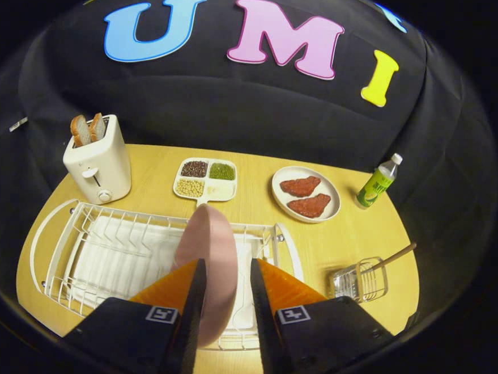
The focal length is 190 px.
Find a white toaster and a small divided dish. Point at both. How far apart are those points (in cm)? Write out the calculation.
White toaster: at (98, 160), depth ≈ 30.0 cm
Small divided dish: at (196, 186), depth ≈ 45.6 cm
Difference across the image ≈ 18.9 cm
Depth difference = 45.6 - 30.0 = 15.6 cm
Distance = √(difference across the image² + depth difference²) = √(18.9² + 15.6²) = 24.5 cm
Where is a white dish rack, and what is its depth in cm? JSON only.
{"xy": [113, 255], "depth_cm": 29.7}
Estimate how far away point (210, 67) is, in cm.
42.6
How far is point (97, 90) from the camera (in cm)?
41.2
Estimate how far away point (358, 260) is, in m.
0.341
